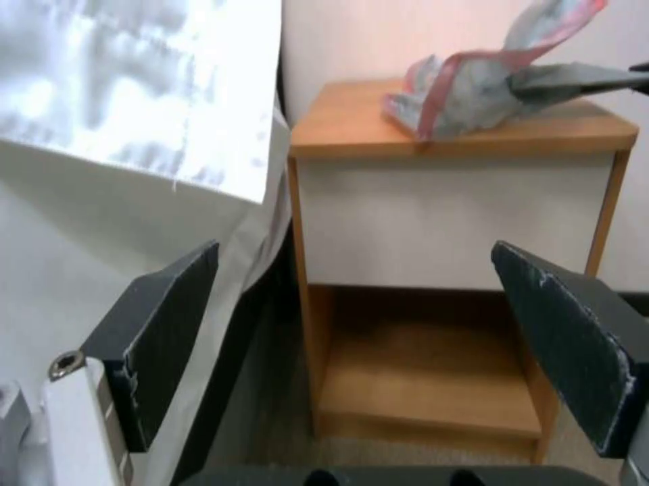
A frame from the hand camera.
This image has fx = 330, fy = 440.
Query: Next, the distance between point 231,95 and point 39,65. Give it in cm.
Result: From point 231,95 to point 39,65 it is 7.7 cm.
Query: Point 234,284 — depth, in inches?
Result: Measured from the camera, point 234,284 is 11.2 in away.
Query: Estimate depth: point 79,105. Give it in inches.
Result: Point 79,105 has a depth from the camera of 5.5 in.
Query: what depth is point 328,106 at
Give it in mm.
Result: Point 328,106 has a depth from the camera of 528 mm.
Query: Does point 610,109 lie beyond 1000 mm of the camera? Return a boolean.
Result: False
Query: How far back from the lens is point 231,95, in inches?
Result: Relative to the camera, point 231,95 sits at a depth of 6.0 in.
